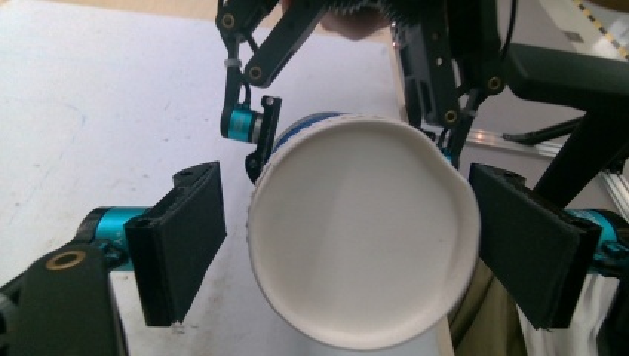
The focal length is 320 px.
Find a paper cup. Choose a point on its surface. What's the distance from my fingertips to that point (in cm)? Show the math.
Where the fingertips would meet: at (342, 198), depth ≈ 11.4 cm
Paper cup: at (365, 226), depth ≈ 9.1 cm
Ahead = object depth - fingertip depth = 9.1 - 11.4 = -2.3 cm
Right of the fingertips ≈ 0.5 cm
Down from the fingertips ≈ 0.6 cm
Total distance = √(ahead² + right² + down²) = √((-2.3)² + 0.5² + 0.6²) = 2.4 cm
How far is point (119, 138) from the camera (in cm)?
28.7
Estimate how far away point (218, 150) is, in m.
0.289
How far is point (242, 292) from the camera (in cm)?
21.3
